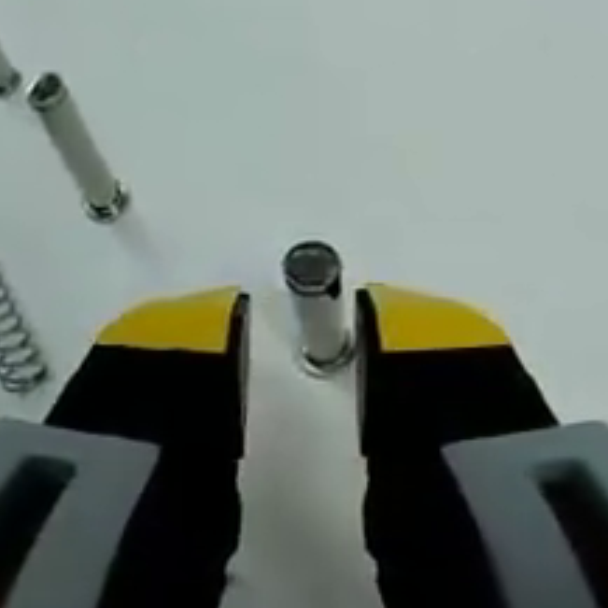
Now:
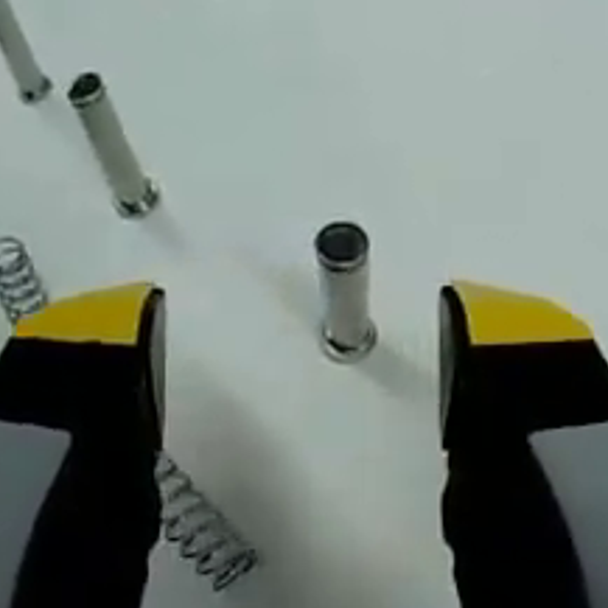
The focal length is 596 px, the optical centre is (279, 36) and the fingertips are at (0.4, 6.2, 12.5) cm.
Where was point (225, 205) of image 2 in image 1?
[198, 206]
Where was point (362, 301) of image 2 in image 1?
[337, 319]
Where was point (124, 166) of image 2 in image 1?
[92, 168]
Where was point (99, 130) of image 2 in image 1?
[63, 132]
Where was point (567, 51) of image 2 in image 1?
[557, 45]
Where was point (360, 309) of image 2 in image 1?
[335, 327]
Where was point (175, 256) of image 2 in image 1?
[144, 262]
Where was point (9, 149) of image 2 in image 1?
out of view
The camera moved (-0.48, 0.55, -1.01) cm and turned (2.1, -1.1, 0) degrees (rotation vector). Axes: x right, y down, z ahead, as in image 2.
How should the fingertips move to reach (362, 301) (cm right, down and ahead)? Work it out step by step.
Match in image 1: (337, 319)
Lens distortion: large, but it mostly cancels out here
Without the rotation = (337, 319) rotated by (-2.1, 1.1, 0) degrees = (350, 347)
Disparity in y = 347 - 301 = 46 px
Pixels from centre = 347 - 36 = 311 px
Depth = (focal length * move down - pixels from centre * move ahead) / disparity = (596 * 0.55 - 311 * (-1.01)) / 46 = (327.8 - (-314.11)) / 46 = 641.91 / 46 = 14.0 cm
Right of the camera ≈ 2.1 cm
Down from the camera ≈ 6.7 cm
Offset = (right, down, depth) - fingertips = (2.1, 6.7, 14.0) - (0.4, 6.2, 12.5) = (1.7, 0.5, 1.5) cm
Between the fingers? maybe
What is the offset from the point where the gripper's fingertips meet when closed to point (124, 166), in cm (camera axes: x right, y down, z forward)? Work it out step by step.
Match in image 1: (92, 168)
Lens distortion: too large to triangulate
Depth ≈ 18.5 cm
Right of the camera ≈ -5.0 cm
Down from the camera ≈ 4.2 cm
Offset = (right, down, depth) - fingertips = (-5.0, 4.2, 18.5) - (0.4, 6.2, 12.5) = (-5.4, -2.0, 6.0) cm
Between the fingers? no
